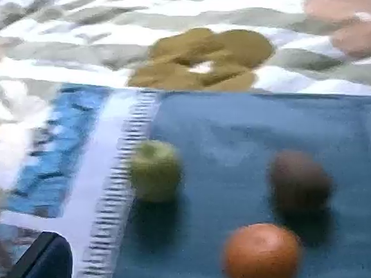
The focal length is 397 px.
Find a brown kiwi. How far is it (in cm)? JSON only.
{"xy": [299, 182], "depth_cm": 32.0}
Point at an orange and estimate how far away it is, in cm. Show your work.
Pixel: (262, 259)
Opposite edges: (222, 260), (299, 260)
Span in the image = 299 - 222 = 77 px
True span ~ 5.5 cm
Depth = focal length * true span / span in the image = 397 * 5.5 / 77 = 28.4 cm
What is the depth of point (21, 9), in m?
0.93
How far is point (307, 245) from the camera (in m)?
0.32
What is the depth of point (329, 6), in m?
0.90
